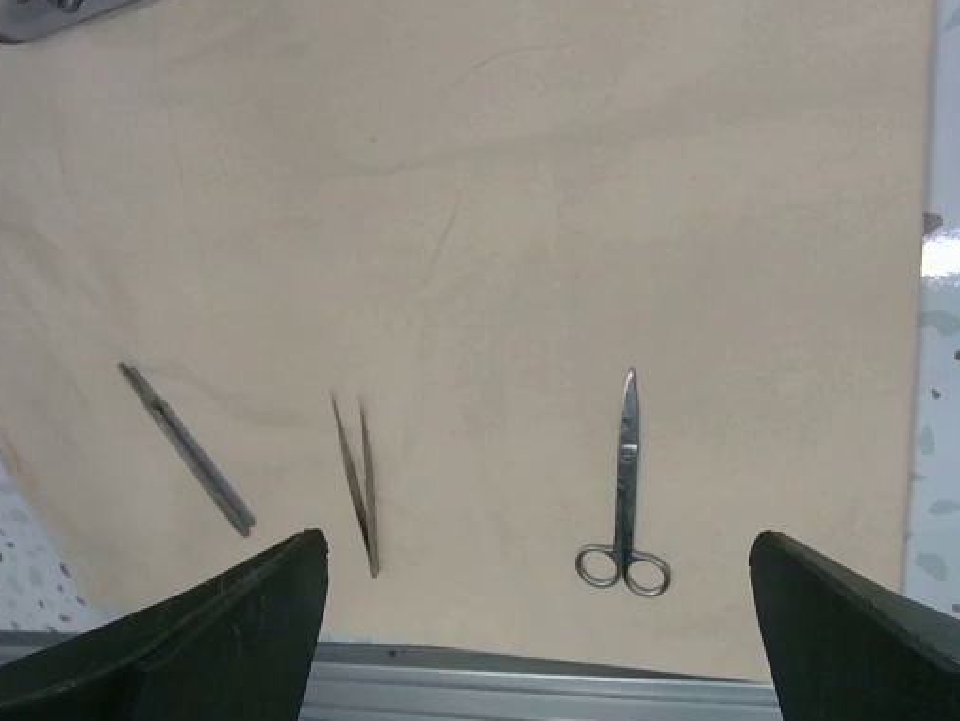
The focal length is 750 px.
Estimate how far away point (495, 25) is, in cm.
30.0
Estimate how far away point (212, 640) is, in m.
0.097
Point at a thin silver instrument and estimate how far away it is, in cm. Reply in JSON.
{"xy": [159, 408], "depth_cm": 47.0}
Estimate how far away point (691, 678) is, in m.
0.443
